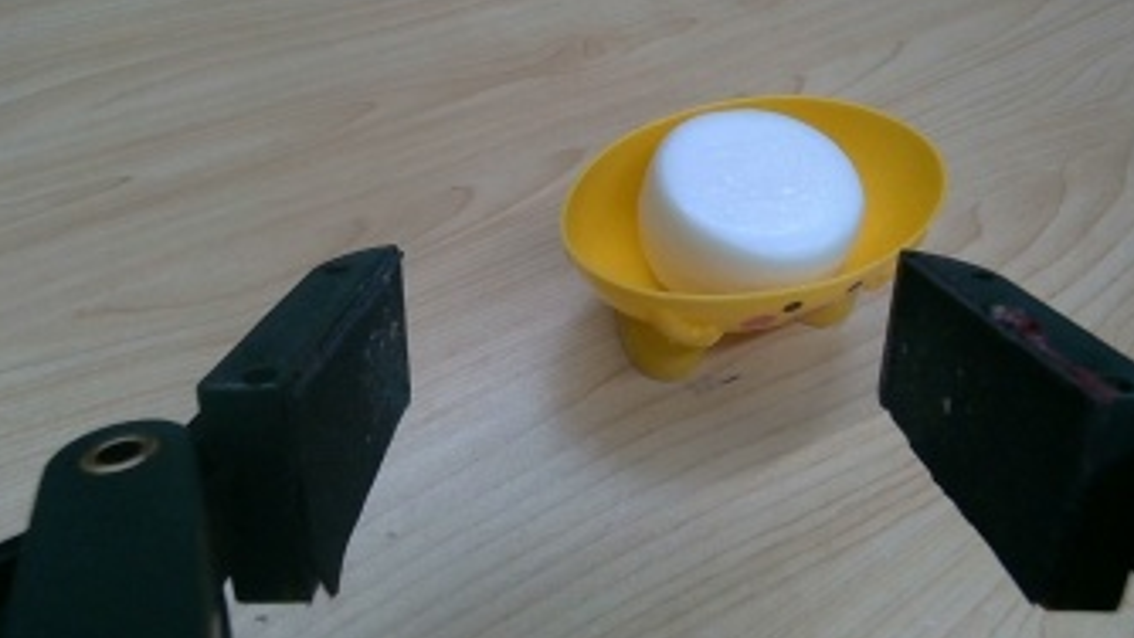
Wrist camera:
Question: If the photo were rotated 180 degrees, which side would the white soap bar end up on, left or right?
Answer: left

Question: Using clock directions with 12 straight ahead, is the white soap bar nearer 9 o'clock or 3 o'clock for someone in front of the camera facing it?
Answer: 9 o'clock

